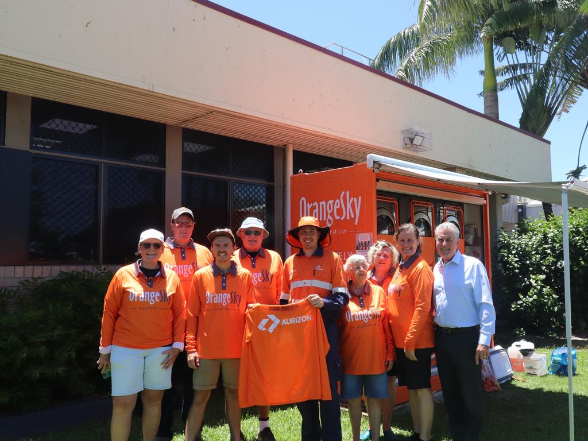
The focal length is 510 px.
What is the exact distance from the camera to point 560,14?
47.2 ft

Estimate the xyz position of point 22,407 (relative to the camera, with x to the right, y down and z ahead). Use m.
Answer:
(-2.52, 1.73, 4.71)

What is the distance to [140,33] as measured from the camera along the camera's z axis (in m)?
5.84

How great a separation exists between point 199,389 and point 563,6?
15309 millimetres

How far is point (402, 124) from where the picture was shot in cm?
909

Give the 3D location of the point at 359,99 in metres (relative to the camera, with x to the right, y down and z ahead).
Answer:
(1.07, -1.98, 8.32)

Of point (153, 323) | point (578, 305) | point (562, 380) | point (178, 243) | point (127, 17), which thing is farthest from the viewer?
point (578, 305)

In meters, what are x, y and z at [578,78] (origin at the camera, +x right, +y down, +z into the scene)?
(7.70, -3.84, 13.73)

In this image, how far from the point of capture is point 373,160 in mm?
5375

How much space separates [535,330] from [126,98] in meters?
8.78

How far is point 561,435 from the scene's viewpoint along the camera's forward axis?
480cm

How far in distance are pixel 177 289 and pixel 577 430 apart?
4.04 metres

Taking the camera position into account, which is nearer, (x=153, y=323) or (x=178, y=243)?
(x=153, y=323)

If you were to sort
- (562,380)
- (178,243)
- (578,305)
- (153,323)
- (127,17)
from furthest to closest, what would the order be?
(578,305), (562,380), (127,17), (178,243), (153,323)

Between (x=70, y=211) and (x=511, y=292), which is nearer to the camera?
(x=70, y=211)

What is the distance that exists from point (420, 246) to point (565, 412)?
2654 mm

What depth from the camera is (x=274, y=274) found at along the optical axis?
14.6 ft

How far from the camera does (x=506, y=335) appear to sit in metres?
10.2

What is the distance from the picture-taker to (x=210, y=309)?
158 inches

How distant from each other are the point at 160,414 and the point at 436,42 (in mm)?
15716

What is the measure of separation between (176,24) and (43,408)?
4464mm

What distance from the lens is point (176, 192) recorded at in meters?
7.07

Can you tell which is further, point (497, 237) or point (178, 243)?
point (497, 237)
